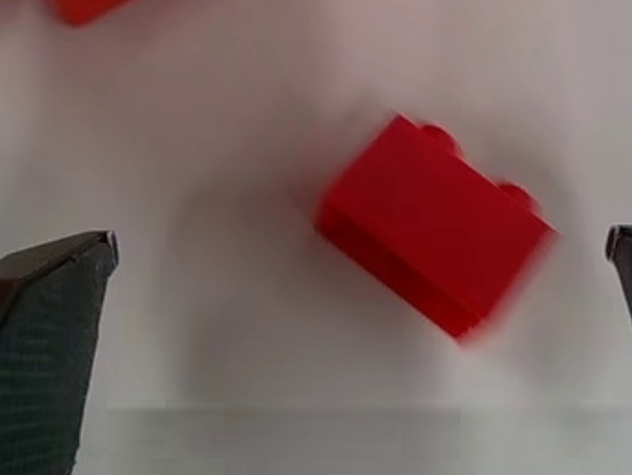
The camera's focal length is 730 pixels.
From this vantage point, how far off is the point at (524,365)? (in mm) Looks like 112 mm.
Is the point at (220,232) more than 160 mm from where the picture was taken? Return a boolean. false
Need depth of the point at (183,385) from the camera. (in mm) The camera is 108 mm from the point at (183,385).
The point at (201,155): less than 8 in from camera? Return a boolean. true
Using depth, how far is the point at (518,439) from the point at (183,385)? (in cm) That's roughly 5.0 cm.
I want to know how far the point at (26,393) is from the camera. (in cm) I'd estimate 7.4 cm.
